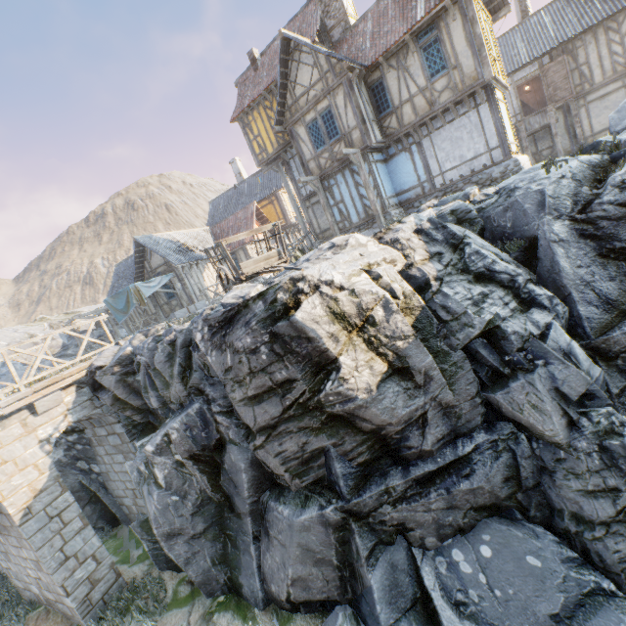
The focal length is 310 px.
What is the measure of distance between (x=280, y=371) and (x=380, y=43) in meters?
14.9

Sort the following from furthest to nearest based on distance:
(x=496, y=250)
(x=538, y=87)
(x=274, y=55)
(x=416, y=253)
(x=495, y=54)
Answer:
(x=538, y=87) > (x=274, y=55) > (x=495, y=54) > (x=496, y=250) > (x=416, y=253)

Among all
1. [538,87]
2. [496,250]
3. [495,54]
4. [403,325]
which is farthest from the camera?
[538,87]

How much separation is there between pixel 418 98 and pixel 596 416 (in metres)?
13.3

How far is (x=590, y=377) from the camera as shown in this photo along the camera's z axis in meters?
6.31

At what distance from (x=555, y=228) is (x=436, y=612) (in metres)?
8.43

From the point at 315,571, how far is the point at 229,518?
2336 millimetres

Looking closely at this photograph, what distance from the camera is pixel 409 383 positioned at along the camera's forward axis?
621cm

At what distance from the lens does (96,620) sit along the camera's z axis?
811cm

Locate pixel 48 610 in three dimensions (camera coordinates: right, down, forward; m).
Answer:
(-7.60, 8.56, 8.99)

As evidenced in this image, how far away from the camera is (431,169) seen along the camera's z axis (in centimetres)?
1445

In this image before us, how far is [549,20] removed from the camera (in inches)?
722

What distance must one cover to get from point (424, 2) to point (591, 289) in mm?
12632

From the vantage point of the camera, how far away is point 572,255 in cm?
715

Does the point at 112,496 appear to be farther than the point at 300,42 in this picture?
No

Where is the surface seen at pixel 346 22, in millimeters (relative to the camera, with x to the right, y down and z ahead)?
(1673, -14376, 15516)

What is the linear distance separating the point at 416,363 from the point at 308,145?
13666 mm

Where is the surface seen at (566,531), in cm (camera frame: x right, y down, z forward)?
(472, 407, 582)

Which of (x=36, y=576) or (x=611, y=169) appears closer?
(x=611, y=169)

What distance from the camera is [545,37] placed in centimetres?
1791

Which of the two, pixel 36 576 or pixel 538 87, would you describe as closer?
pixel 36 576

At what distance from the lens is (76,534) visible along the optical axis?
8398mm

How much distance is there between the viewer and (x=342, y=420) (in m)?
6.40
